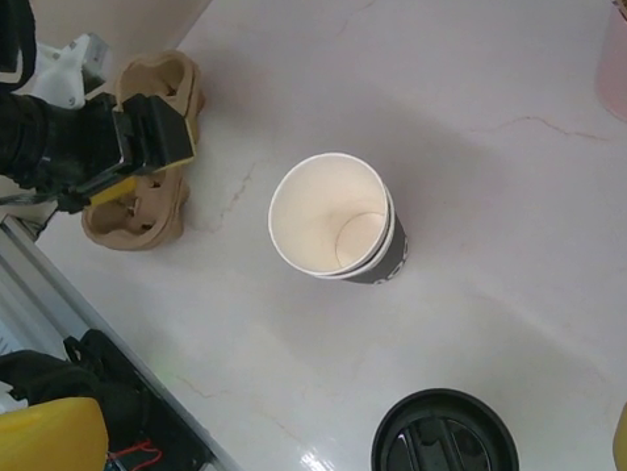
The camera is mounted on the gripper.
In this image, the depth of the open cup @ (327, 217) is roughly 44 cm.
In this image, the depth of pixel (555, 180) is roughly 42 cm.
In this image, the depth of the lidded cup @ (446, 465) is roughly 29 cm.
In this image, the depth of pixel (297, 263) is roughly 36 cm.
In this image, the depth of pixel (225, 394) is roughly 49 cm.
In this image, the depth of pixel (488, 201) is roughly 44 cm.
